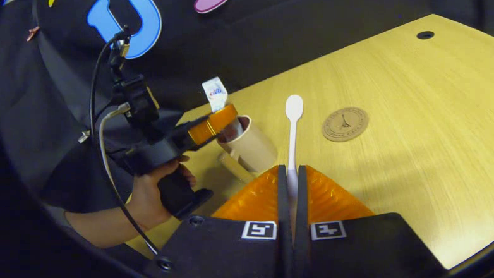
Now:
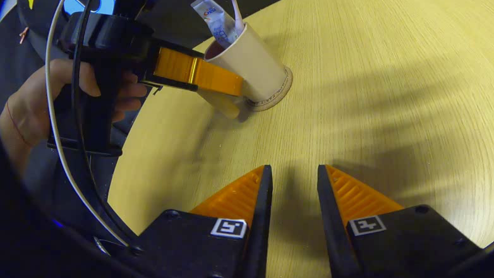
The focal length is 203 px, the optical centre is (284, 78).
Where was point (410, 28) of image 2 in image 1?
[444, 70]
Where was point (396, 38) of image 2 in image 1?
[437, 78]
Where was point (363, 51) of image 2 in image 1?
[419, 88]
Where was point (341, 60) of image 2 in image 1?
[406, 95]
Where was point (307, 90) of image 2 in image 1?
[390, 116]
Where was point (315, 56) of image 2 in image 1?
[384, 95]
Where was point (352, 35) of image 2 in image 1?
[406, 79]
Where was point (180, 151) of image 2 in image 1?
hidden
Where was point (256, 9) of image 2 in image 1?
[301, 61]
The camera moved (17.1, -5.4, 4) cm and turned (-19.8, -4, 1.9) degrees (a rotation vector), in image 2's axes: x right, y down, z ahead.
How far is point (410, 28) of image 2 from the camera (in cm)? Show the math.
In image 1: (444, 70)
Lens distortion: too large to triangulate
Depth ≈ 22.5 cm
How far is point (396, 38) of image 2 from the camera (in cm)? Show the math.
In image 1: (437, 78)
Lens distortion: too large to triangulate
Depth ≈ 22.9 cm
